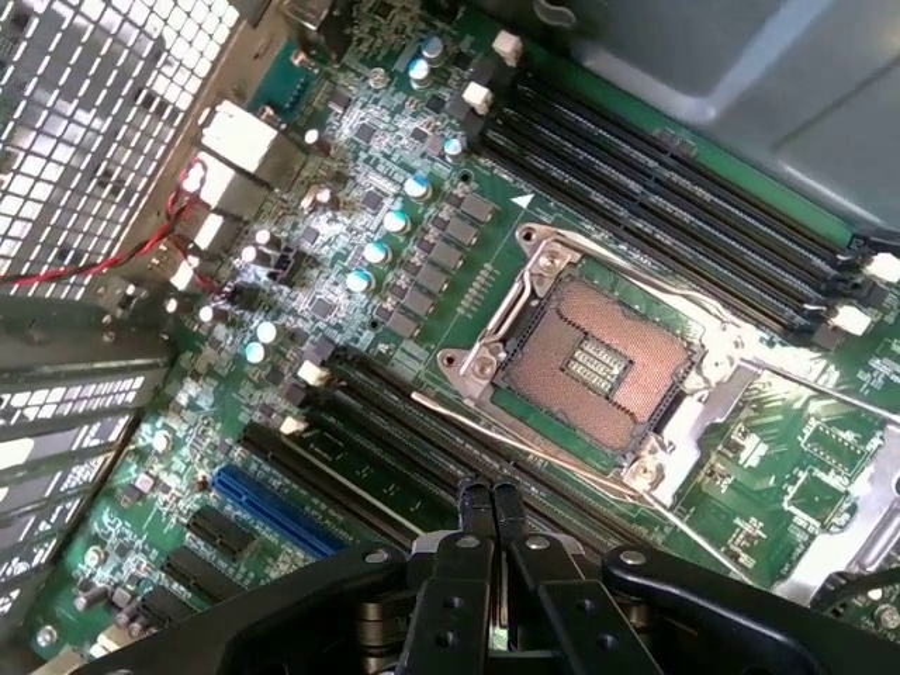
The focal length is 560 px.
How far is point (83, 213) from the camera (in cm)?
16.9
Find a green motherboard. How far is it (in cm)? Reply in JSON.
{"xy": [407, 184], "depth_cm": 20.5}
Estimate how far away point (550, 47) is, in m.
0.21
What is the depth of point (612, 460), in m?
0.20
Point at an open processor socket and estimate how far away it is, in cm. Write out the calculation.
Location: (598, 370)
Edges: (499, 311), (716, 420)
Size in pixels = sqrt((716 - 499)**2 + (420 - 311)**2) = 243 px
Real size ~ 8.5 cm
Depth = focal length * real size / size in pixels = 560 * 8.5 / 243 = 19.6 cm
